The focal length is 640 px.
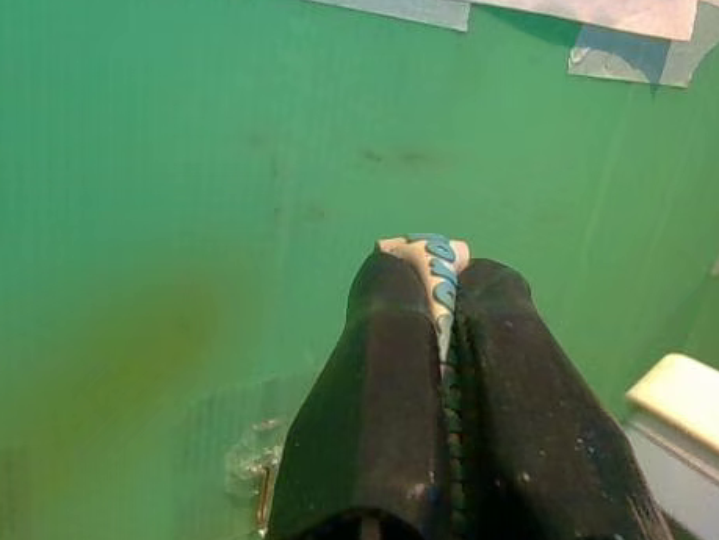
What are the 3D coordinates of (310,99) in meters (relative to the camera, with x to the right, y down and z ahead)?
(-0.012, -0.042, 0.156)

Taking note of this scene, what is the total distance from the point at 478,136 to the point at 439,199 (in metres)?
0.023

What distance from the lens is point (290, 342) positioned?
188 mm

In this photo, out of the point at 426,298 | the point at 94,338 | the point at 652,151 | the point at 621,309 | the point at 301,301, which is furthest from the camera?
the point at 621,309

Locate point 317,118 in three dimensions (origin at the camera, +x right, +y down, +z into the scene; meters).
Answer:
(-0.010, -0.038, 0.159)

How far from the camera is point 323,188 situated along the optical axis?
0.170 m

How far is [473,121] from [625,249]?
116 millimetres

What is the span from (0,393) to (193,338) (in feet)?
0.145

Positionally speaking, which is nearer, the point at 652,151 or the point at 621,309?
the point at 652,151

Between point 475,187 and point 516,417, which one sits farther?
point 475,187

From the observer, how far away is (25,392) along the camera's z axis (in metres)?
0.149

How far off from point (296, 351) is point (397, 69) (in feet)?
0.280

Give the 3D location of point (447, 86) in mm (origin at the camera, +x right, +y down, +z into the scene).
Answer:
(25, -52, 178)

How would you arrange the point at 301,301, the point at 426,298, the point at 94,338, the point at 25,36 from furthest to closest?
the point at 301,301 > the point at 94,338 > the point at 25,36 > the point at 426,298

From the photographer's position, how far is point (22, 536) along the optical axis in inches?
6.47

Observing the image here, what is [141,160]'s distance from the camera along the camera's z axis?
141mm

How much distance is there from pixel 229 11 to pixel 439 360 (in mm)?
100

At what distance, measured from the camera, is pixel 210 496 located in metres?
0.195

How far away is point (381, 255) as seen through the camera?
98 millimetres

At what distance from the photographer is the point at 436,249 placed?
0.309 feet

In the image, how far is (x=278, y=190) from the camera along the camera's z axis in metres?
0.163

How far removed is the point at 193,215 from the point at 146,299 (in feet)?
0.077

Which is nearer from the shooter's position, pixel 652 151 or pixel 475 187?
pixel 475 187
